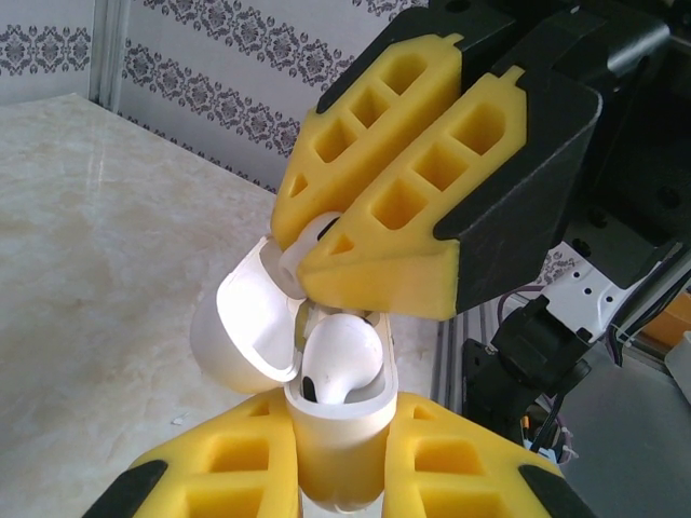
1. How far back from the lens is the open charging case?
The open charging case sits about 2.9 in away.
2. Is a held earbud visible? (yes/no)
yes
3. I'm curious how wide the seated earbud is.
Just about 0.6 in.
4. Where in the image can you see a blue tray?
I can't see the blue tray here.
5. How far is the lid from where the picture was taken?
2.9 in or so.
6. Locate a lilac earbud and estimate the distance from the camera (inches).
This image doesn't seem to have a lilac earbud in it.
